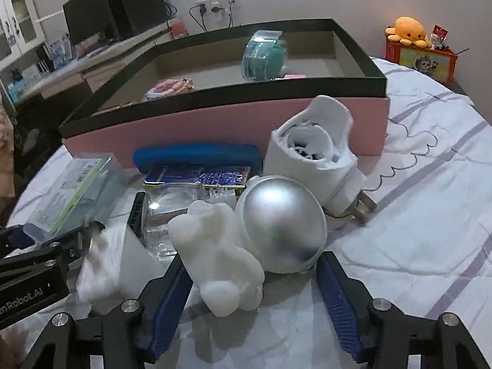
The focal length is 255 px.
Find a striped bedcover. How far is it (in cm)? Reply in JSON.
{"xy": [443, 223], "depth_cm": 11.9}
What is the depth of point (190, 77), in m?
0.333
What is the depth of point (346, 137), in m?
0.134
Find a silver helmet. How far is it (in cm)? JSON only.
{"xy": [254, 240], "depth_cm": 9.5}
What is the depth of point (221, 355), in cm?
9.8
